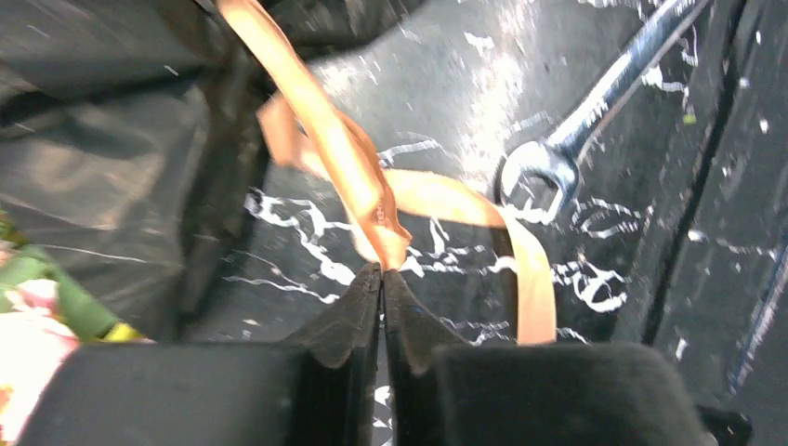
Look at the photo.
<question>If the image is turned a quarter turn counterclockwise, does the wrench located at [545, 158] end up lower or higher than the tan ribbon located at [419, 194]?</question>
<answer>higher</answer>
<question>From the camera's view, is it untrue that the wrench located at [545, 158] is not to the left of the tan ribbon located at [419, 194]?</question>
<answer>no</answer>
